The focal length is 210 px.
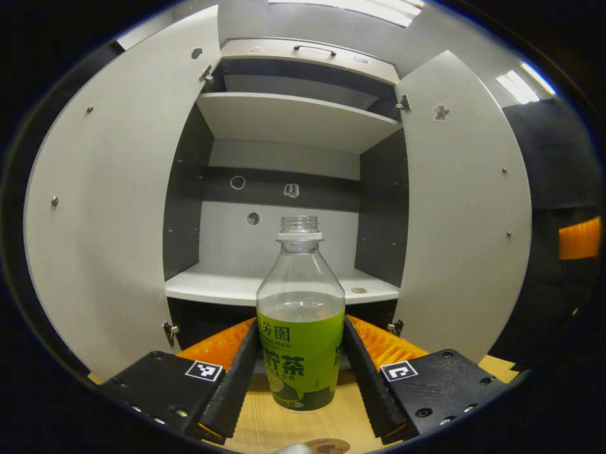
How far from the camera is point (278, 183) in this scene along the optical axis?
565 mm

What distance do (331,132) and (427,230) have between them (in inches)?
15.10

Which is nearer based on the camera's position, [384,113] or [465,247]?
[465,247]

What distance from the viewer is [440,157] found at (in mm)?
278

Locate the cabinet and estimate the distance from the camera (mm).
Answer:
[291, 120], 447 mm

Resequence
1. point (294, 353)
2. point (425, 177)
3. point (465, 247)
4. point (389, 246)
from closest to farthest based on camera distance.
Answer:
point (294, 353) < point (465, 247) < point (425, 177) < point (389, 246)

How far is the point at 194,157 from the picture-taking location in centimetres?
41.0

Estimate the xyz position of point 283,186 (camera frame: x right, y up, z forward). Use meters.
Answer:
(-0.055, 0.133, 0.568)

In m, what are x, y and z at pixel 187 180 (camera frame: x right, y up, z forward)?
(-0.260, 0.119, 0.392)

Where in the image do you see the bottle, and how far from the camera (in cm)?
(300, 314), 10.2 cm

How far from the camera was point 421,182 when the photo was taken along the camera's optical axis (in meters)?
0.335

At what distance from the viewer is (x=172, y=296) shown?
10.69 inches

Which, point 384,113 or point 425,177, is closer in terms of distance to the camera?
point 425,177

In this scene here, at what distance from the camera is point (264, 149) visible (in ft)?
1.819

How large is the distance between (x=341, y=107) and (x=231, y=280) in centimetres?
50.0

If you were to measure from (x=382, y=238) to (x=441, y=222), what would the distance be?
200mm

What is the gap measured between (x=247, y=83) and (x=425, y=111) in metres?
0.495

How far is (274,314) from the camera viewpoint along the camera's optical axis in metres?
0.105

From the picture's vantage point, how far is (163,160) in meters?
0.255
